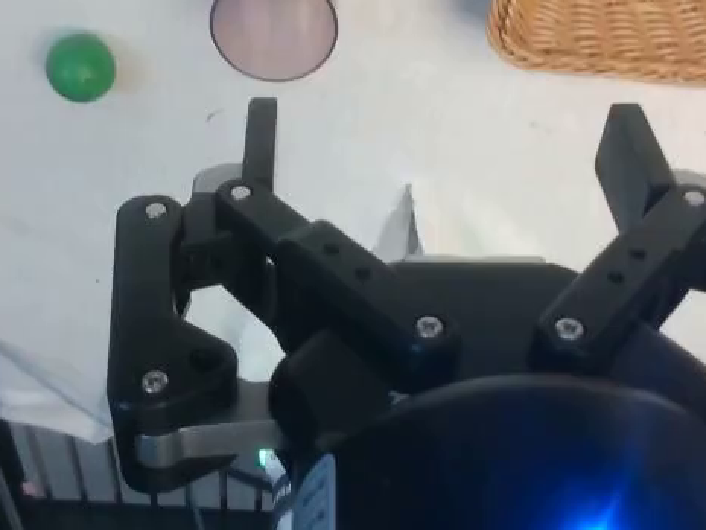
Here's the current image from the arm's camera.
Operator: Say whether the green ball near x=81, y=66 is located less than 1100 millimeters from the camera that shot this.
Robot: Yep
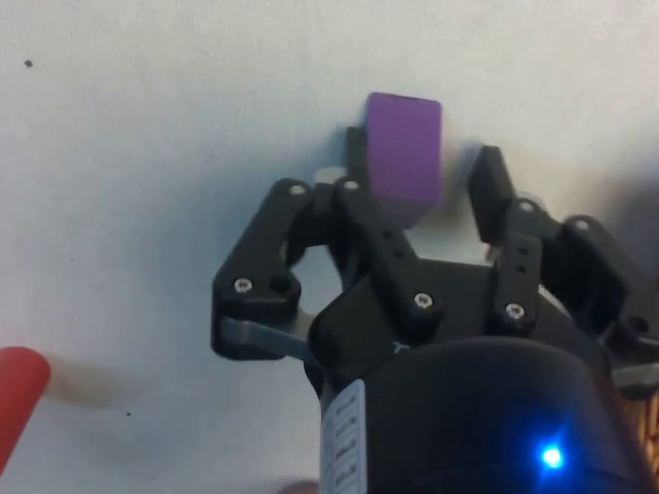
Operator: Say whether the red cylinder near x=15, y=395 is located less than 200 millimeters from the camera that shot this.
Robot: Nope
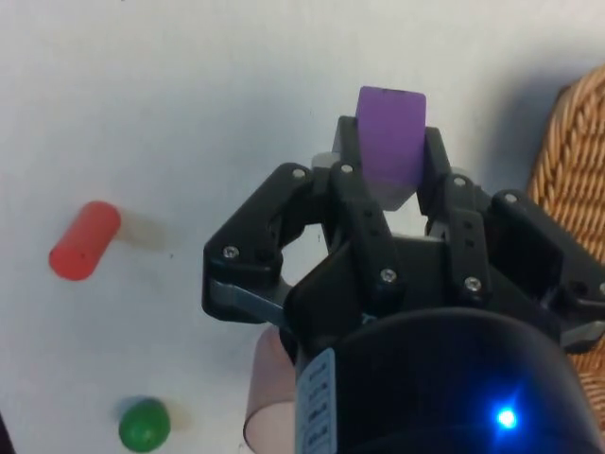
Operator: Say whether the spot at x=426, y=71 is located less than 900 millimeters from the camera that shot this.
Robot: Yep
